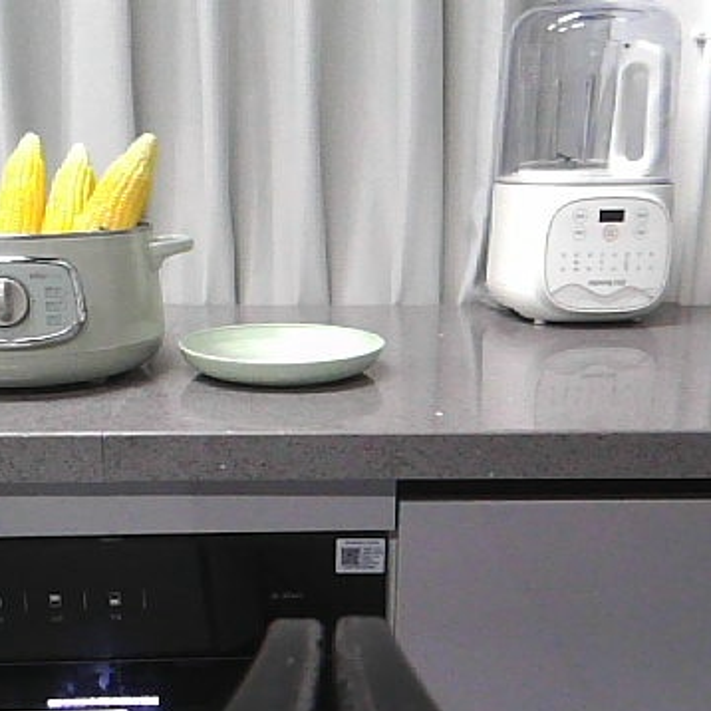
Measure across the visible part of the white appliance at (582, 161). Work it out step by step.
Real size ≈ 22.1 cm
Opposite edges: (495, 155), (669, 168)
Apparent size = sqrt((669 - 495)^2 + (168 - 155)^2) = 174 px
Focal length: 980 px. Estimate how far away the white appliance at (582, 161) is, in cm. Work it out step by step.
Distance = focal length * real size / apparent size = 980 * 22.1 / 174 = 124.5 cm
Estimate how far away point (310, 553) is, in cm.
78.6
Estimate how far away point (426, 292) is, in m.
1.347
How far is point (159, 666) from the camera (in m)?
0.809
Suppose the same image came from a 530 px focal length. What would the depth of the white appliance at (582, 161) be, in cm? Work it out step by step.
Distance = focal length * real size / apparent size = 530 * 22.1 / 174 = 67.3 cm
